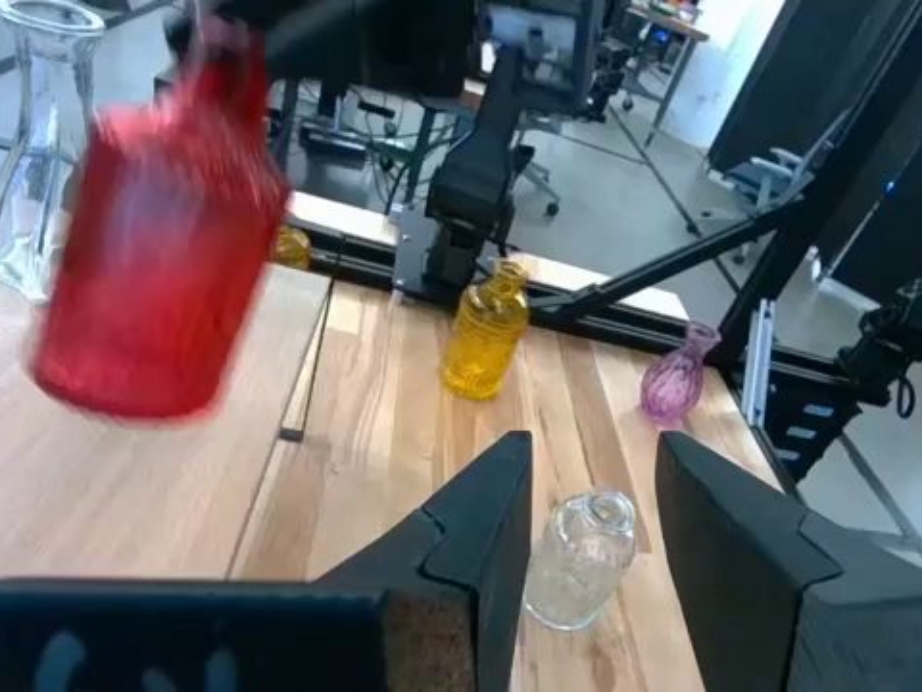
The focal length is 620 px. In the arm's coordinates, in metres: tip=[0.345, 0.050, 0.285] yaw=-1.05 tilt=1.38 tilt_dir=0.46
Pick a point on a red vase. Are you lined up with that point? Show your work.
Red vase: at (185, 191)
Going straight down, the gripper lands: below the picture
Offset right in the picture ≈ -0.116 m
Offset up in the picture ≈ 0.094 m
Picture right, in the arm's axes = (cos(yaw), sin(yaw)) = (cos(-1.05), sin(-1.05)) = (0.498, -0.867)
Picture up, in the arm's axes = (-sin(yaw), cos(yaw)) = (0.867, 0.498)
Move = offset right × picture right + offset up × picture up = -0.116 × (0.498, -0.867) + 0.094 × (0.867, 0.498) = (0.024, 0.147) m
Goal = tip + move = (0.345, 0.050) + (0.024, 0.147) = (0.369, 0.197) m
Distance to move = √(0.024² + 0.147²) = 0.149 m
Lined up (within 0.02 m)? 0.149 ≥ 0.02, so no
